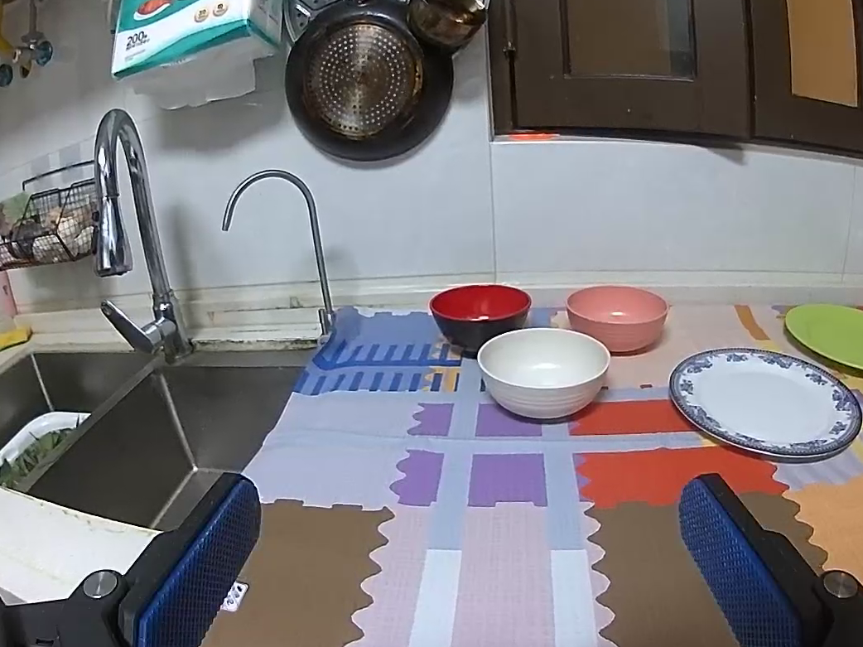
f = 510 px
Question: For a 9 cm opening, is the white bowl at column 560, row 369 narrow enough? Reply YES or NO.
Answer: NO.

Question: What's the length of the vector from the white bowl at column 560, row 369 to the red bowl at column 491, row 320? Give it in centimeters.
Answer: 9.1 cm.

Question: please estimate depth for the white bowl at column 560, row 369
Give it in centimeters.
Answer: 52.7 cm.

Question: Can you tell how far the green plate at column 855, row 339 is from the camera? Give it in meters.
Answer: 0.569 m.

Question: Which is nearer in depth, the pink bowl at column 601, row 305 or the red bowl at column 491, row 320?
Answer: The red bowl.

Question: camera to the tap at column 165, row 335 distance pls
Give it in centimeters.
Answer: 64.0 cm.

